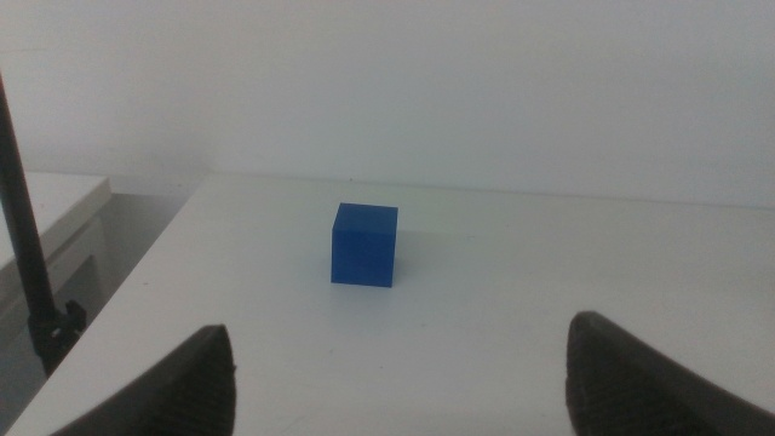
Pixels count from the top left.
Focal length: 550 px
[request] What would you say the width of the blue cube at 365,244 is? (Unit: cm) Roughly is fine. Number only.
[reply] 5
